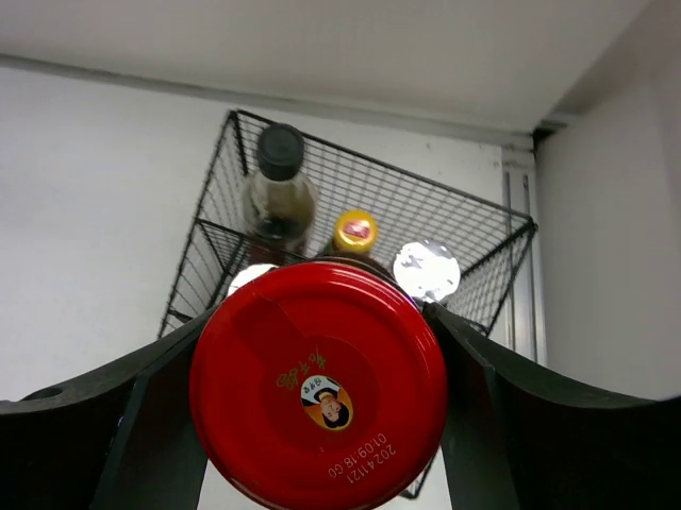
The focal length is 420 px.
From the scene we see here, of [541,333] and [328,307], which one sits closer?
[328,307]

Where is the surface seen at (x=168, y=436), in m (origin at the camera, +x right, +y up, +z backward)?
(-0.039, -0.040, -0.094)

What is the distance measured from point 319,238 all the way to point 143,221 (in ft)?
0.735

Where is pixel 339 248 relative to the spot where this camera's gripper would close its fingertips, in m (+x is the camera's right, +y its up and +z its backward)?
(0.003, 0.027, -0.167)

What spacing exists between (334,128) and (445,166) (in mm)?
169

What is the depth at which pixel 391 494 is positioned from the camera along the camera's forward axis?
0.100 meters

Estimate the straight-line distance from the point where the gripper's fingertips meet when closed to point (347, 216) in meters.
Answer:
0.173

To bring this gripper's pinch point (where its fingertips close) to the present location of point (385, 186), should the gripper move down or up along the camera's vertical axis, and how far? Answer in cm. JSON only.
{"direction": "up", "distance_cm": 11.9}

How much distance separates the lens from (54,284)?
49.2 cm

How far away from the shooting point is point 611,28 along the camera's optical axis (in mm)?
467

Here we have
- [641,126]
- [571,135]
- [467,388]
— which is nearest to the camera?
[467,388]

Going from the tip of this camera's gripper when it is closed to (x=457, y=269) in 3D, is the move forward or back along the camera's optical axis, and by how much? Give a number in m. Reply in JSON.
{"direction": "forward", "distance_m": 0.205}

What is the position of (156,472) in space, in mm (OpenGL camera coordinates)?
(-39, -46, -88)

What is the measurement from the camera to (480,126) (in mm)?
641

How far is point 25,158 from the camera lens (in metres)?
0.537

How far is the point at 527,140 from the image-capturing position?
25.77 inches

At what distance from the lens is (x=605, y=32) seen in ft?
1.552

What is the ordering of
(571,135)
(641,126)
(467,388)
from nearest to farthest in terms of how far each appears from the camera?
(467,388) < (641,126) < (571,135)

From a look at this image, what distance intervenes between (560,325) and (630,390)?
12.1 centimetres

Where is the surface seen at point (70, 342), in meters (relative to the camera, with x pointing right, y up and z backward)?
(-0.310, -0.097, -0.474)

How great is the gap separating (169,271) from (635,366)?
542mm

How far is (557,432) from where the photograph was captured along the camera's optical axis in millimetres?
56

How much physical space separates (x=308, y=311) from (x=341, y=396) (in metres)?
0.022

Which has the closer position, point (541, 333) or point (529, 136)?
point (541, 333)

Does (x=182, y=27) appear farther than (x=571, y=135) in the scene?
No

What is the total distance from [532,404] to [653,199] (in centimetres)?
53.1

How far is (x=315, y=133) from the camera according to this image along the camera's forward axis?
1.964 feet
